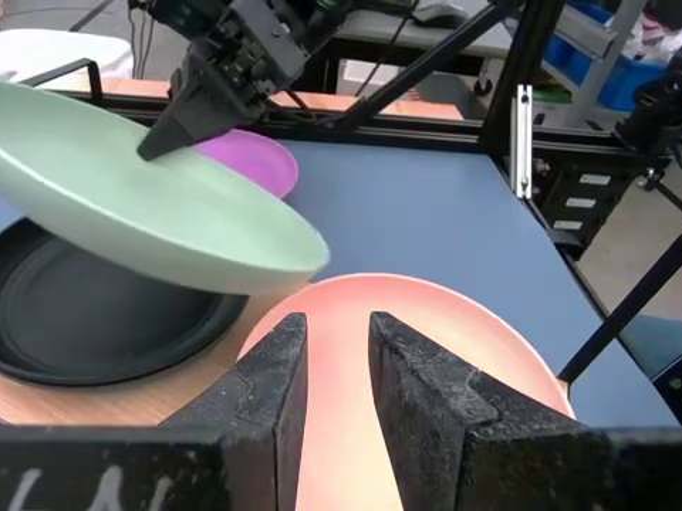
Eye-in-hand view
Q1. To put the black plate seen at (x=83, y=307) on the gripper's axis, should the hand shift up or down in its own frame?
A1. Down

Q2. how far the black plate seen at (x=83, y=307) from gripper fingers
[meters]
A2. Approximately 0.268 m

